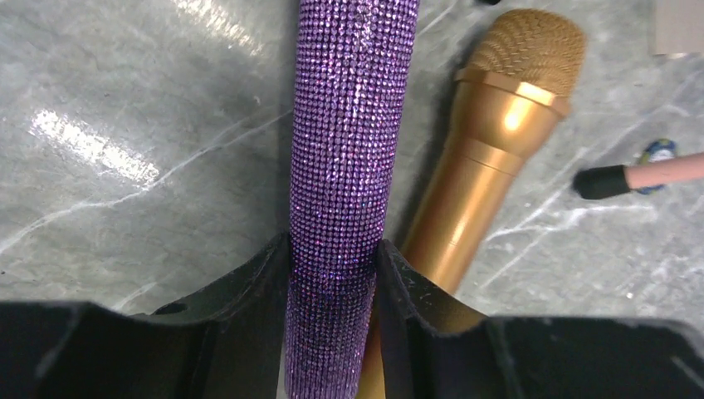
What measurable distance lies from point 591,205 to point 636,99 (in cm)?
7.1

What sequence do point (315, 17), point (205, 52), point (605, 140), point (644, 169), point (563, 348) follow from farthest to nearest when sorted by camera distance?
point (605, 140) → point (644, 169) → point (205, 52) → point (315, 17) → point (563, 348)

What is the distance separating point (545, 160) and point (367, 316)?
0.480ft

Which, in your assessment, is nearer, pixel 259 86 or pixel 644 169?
pixel 259 86

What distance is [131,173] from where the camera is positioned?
138 mm

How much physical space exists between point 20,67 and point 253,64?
0.075 meters

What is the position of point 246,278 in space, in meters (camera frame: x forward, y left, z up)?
(0.097, 0.028, -0.021)

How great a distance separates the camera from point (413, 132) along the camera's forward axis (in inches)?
6.89

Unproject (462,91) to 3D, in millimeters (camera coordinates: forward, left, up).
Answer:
(146, -46, 45)

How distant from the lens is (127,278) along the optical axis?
0.150 meters

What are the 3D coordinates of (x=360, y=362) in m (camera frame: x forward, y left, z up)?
(0.160, -0.004, -0.072)

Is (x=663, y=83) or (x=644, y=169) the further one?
(x=663, y=83)

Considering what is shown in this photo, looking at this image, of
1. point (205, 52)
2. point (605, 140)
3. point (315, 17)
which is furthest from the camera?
point (605, 140)

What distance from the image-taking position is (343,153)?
0.379ft

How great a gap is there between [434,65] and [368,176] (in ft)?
0.263

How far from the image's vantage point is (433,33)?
0.533 feet

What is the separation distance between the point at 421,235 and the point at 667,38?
0.191 meters

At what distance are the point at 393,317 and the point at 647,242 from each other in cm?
29.1

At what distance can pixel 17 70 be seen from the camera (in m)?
0.116

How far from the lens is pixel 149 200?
14.3 centimetres

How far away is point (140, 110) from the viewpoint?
5.20 inches

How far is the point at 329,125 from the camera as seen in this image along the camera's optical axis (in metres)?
0.113

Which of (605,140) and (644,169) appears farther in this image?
(605,140)
